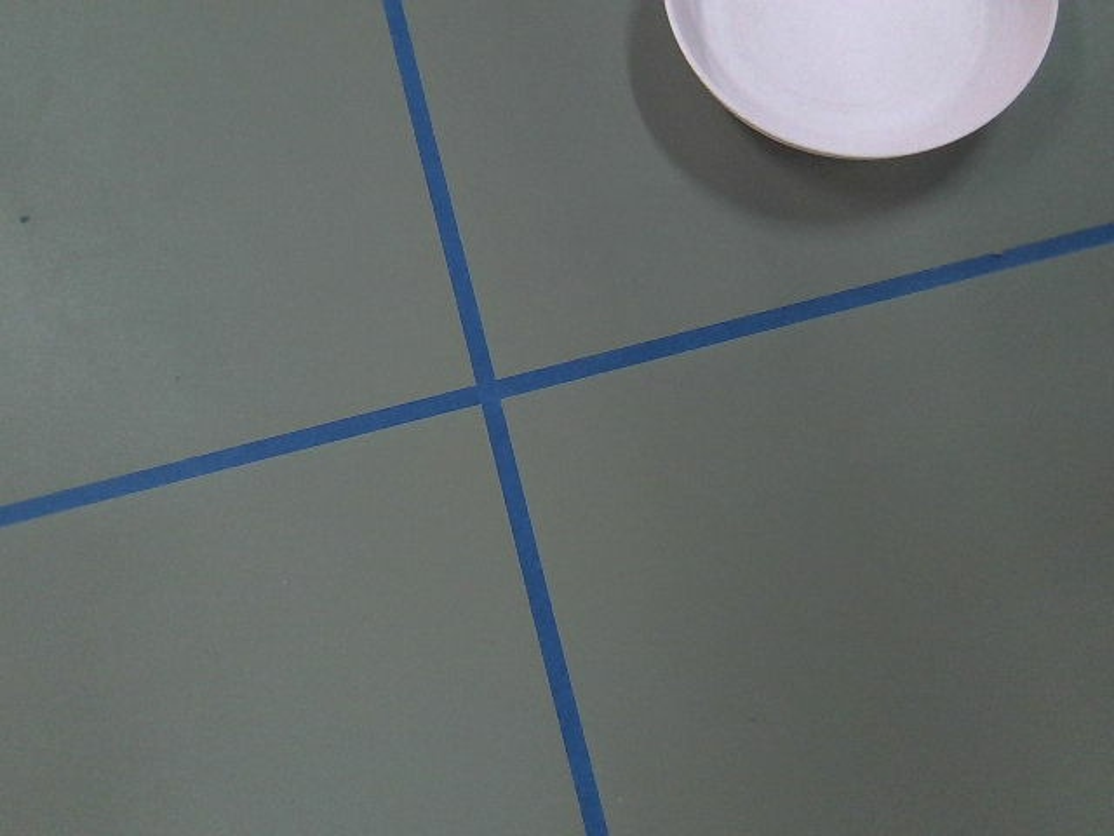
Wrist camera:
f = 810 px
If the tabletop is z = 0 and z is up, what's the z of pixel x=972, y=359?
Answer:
It's 0.0 inches up.
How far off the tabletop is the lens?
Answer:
The camera is at 15.6 inches.
